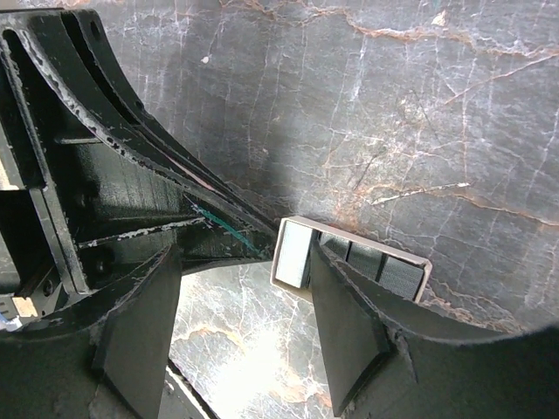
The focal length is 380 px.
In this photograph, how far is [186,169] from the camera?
14.1 cm

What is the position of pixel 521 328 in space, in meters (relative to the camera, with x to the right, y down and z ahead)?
(0.077, 0.038, 0.127)

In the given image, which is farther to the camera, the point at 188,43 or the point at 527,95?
the point at 188,43

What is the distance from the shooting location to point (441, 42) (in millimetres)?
131

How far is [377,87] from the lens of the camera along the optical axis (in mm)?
144

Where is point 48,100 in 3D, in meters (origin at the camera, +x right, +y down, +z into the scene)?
(-0.072, -0.034, 0.112)

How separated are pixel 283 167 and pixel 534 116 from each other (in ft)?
0.294

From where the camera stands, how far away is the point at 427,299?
0.141 m

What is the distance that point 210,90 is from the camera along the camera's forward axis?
186mm

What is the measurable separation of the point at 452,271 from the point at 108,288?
0.112 meters

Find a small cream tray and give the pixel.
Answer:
(352, 257)

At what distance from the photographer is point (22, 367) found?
0.045m

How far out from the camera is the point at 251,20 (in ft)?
0.556

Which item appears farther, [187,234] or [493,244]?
[187,234]

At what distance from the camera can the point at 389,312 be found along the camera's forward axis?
83mm

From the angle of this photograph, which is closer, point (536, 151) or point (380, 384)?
point (380, 384)

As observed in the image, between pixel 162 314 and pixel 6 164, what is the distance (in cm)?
6.6

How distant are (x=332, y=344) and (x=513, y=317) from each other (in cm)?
6.2
